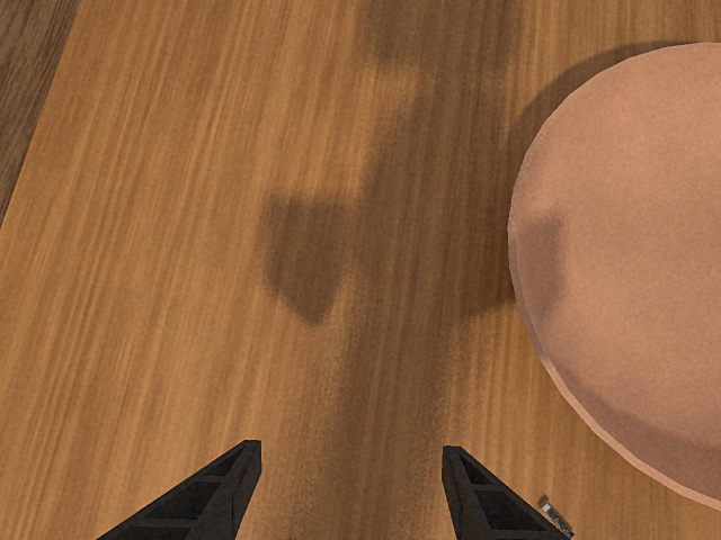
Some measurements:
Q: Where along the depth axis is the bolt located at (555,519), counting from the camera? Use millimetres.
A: 209
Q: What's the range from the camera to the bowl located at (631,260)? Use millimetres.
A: 236
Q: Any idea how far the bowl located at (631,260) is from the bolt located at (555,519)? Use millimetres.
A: 118
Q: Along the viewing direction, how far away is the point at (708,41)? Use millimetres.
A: 271
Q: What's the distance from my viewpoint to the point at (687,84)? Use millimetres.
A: 230
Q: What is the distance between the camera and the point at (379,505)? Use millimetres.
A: 215
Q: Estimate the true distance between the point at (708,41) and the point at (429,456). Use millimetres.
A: 257
